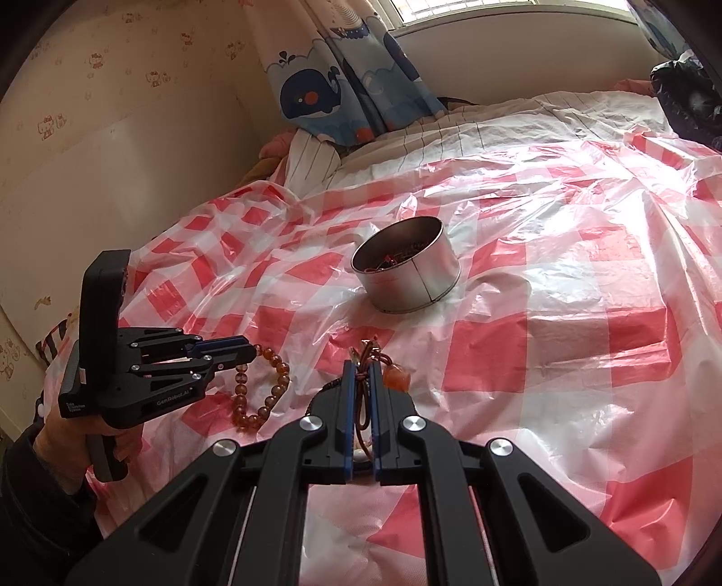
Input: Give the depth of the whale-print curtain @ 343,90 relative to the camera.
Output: 737 millimetres
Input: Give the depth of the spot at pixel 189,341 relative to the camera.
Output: 216 millimetres
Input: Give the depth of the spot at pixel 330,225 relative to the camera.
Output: 426 millimetres
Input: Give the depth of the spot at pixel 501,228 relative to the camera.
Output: 262 millimetres
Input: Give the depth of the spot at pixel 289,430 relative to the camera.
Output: 74 millimetres
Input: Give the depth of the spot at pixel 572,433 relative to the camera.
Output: 100 millimetres
